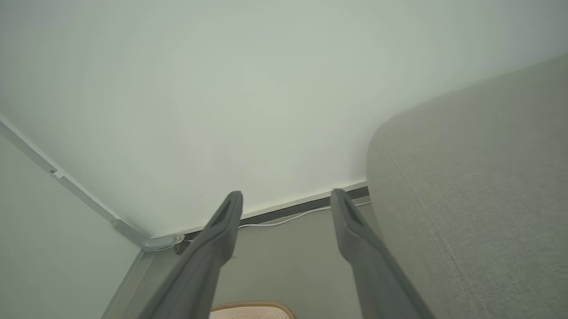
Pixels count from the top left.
Between the seat at (479,194) and point (485,251), the one closer to the camera is point (485,251).
From the viewpoint of this photo, point (522,262) is 0.170 m away.
Point (358,95) is at a depth of 0.556 m.
Comparing point (506,164) and point (424,45), the more distant object is point (424,45).
